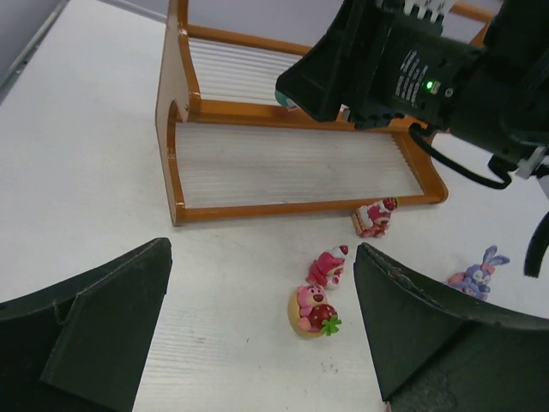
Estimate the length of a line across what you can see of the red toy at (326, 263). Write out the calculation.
True size: about 3.7 cm
Edge pixels: (315, 260), (343, 269)
Apparent size = sqrt((343 - 315)^2 + (269 - 260)^2) = 29 px
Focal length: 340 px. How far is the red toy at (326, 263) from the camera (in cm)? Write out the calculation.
Distance = focal length * true size / apparent size = 340 * 3.7 / 29 = 43.4 cm
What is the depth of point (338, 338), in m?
0.42
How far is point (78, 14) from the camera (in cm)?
55.7
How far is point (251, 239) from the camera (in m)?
0.45
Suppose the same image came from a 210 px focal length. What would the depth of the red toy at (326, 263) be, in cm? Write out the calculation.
Distance = focal length * true size / apparent size = 210 * 3.7 / 29 = 26.8 cm
